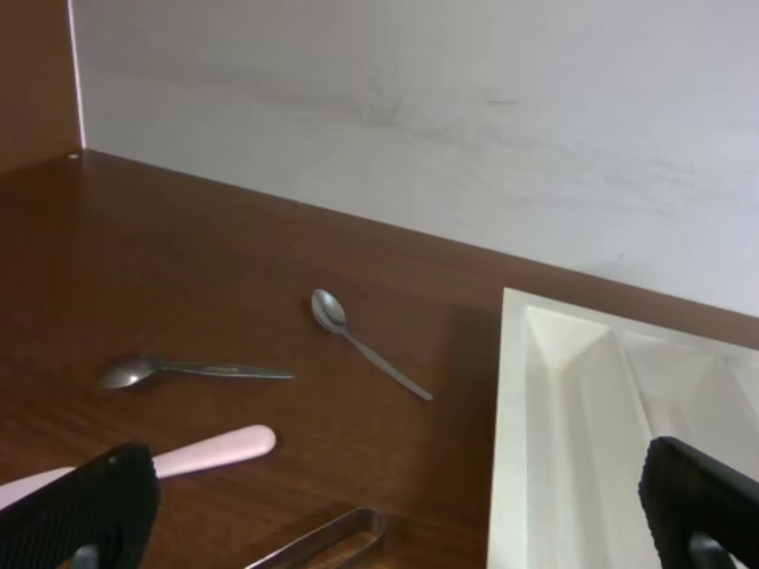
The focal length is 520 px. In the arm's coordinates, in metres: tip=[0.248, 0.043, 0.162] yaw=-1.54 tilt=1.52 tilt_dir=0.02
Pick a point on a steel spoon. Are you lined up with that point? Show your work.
Steel spoon: pixel (329, 313)
Going straight down, the gripper lands: below the picture
Error right in the picture: about -0.033 m
Error up in the picture: about 0.304 m
Picture right, in the arm's axes = (cos(yaw), sin(yaw)) = (cos(-1.54), sin(-1.54)) = (0.031, -1.000)
Picture up, in the arm's axes = (-sin(yaw), cos(yaw)) = (1.000, 0.031)
Move = error right * picture right + error up * picture up = -0.033 * (0.031, -1.000) + 0.304 * (1.000, 0.031) = (0.303, 0.042) m
New position = tip + move = (0.248, 0.043) + (0.303, 0.042) = (0.551, 0.085) m
Distance to move = sqrt(0.303^2 + 0.042^2) = 0.306 m
Lined up (within 0.02 m)? 0.306 >= 0.02, so no
